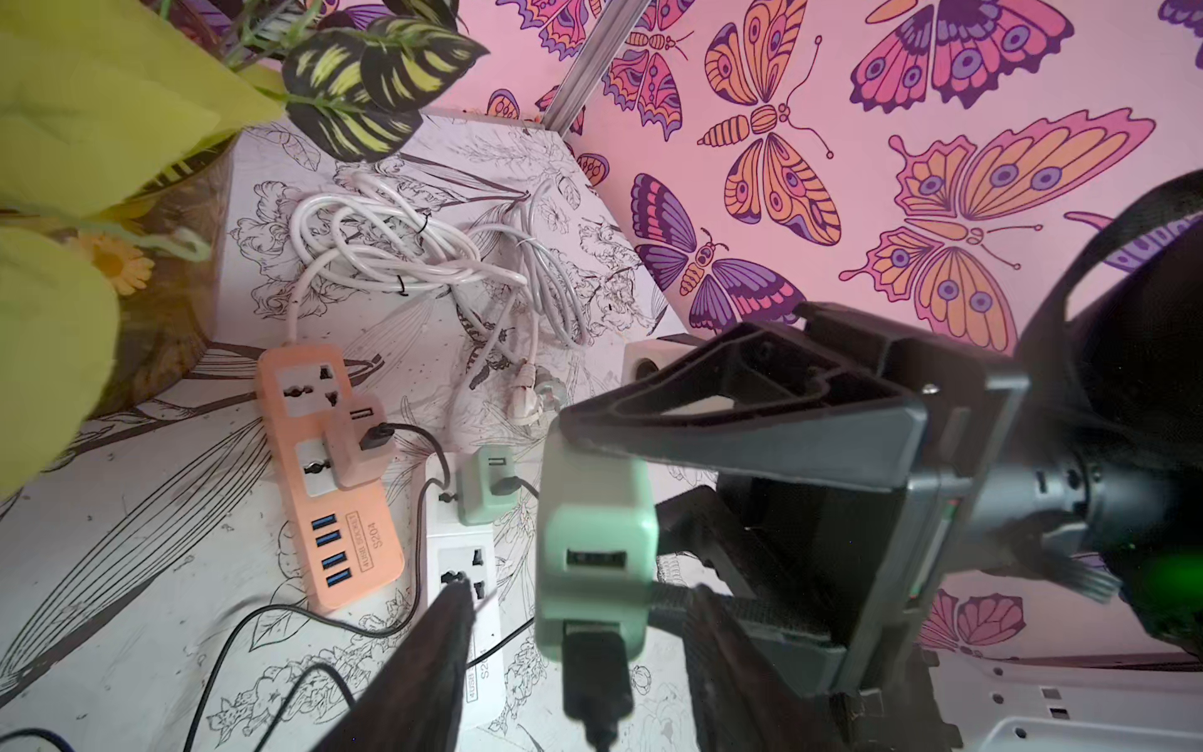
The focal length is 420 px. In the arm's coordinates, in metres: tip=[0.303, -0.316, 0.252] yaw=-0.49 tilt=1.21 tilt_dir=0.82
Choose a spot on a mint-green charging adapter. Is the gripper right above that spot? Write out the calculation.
Mint-green charging adapter: pixel (599, 528)
Spot straight below the gripper: (582, 607)
Offset right in the picture ≈ -0.010 m (as if seen from straight overhead; perspective puts the point's pixel right of the landing spot)
Offset up in the picture ≈ 0.010 m
Picture right, in the arm's axes = (cos(yaw), sin(yaw)) = (cos(-0.49), sin(-0.49)) = (0.882, -0.471)
Picture up, in the arm's axes = (-sin(yaw), cos(yaw)) = (0.471, 0.882)
Move = offset right × picture right + offset up × picture up = -0.010 × (0.882, -0.471) + 0.010 × (0.471, 0.882) = (-0.004, 0.014) m
Target = tip + move = (0.303, -0.316) + (-0.004, 0.014) = (0.299, -0.302) m
Length of the move = √((-0.004)² + 0.014²) = 0.015 m
Lined up (within 0.02 m)? 0.015 < 0.02, so yes
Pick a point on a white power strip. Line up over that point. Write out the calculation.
White power strip: pixel (457, 549)
Spot straight below the gripper: (582, 607)
Offset right in the picture ≈ 0.039 m (as if seen from straight overhead; perspective puts the point's pixel left of the landing spot)
Offset up in the picture ≈ 0.066 m
Picture right, in the arm's axes = (cos(yaw), sin(yaw)) = (cos(-0.49), sin(-0.49)) = (0.882, -0.471)
Picture up, in the arm's axes = (-sin(yaw), cos(yaw)) = (0.471, 0.882)
Move = offset right × picture right + offset up × picture up = 0.039 × (0.882, -0.471) + 0.066 × (0.471, 0.882) = (0.065, 0.040) m
Target = tip + move = (0.303, -0.316) + (0.065, 0.040) = (0.368, -0.276) m
Length of the move = √(0.065² + 0.040²) = 0.076 m
Lined up before moving (within 0.02 m)? 0.076 ≥ 0.02, so no
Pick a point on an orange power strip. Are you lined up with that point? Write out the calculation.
Orange power strip: pixel (348, 544)
Spot straight below the gripper: (582, 607)
Offset right in the picture ≈ -0.027 m
Offset up in the picture ≈ 0.059 m
Picture right, in the arm's axes = (cos(yaw), sin(yaw)) = (cos(-0.49), sin(-0.49)) = (0.882, -0.471)
Picture up, in the arm's axes = (-sin(yaw), cos(yaw)) = (0.471, 0.882)
Move = offset right × picture right + offset up × picture up = -0.027 × (0.882, -0.471) + 0.059 × (0.471, 0.882) = (0.004, 0.065) m
Target = tip + move = (0.303, -0.316) + (0.004, 0.065) = (0.307, -0.251) m
Length of the move = √(0.004² + 0.065²) = 0.065 m
Lined up (within 0.02 m)? 0.065 ≥ 0.02, so no
